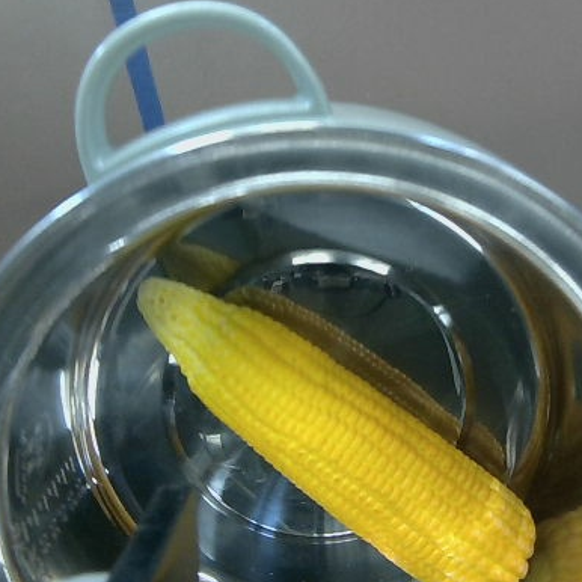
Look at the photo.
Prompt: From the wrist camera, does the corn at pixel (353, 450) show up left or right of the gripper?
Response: left

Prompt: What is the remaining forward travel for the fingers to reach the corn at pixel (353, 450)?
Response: 3.4 in

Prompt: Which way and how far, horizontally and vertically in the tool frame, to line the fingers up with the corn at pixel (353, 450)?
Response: 0.4 in left, 0.9 in down

